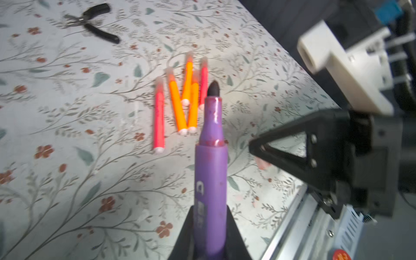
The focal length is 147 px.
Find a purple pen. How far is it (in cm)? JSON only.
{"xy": [211, 171], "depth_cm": 5.9}
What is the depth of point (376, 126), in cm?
9.6
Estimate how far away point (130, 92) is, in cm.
24.6
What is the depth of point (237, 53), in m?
0.405
